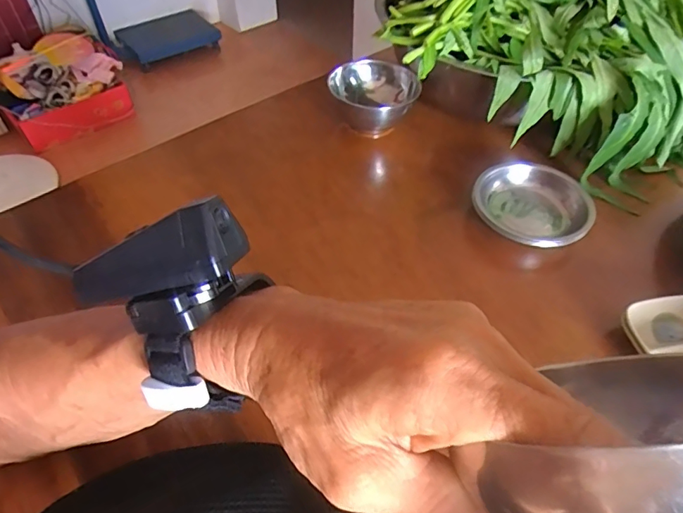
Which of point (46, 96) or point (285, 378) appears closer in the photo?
point (285, 378)

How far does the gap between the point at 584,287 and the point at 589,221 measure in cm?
6.4

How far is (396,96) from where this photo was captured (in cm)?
56.1

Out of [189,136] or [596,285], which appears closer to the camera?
[596,285]

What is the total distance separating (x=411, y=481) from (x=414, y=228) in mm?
332

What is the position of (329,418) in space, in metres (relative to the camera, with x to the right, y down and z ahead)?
(-0.004, 0.056, 0.160)

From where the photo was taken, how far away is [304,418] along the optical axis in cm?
16.4

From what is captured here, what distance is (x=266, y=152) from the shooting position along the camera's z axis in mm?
548

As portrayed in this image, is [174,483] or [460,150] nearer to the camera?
[174,483]

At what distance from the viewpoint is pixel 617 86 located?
1.492 ft

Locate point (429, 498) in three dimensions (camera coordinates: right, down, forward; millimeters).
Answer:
(32, 87, 167)

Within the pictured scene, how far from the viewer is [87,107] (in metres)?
1.535

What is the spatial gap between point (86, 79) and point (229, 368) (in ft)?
5.674

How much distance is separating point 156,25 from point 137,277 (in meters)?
2.071

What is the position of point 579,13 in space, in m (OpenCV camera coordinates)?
(0.244, -0.248, 0.472)

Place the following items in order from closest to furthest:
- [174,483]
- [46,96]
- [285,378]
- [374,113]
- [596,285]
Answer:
[285,378] < [174,483] < [596,285] < [374,113] < [46,96]

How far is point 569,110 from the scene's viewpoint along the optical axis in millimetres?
479

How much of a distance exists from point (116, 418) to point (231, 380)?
109mm

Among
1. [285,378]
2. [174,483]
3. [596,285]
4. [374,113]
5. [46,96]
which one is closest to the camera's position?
[285,378]

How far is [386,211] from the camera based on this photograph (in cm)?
48.9

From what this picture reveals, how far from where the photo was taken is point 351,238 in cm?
46.6

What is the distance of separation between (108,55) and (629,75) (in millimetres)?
1708

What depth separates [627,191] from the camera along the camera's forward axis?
512 mm
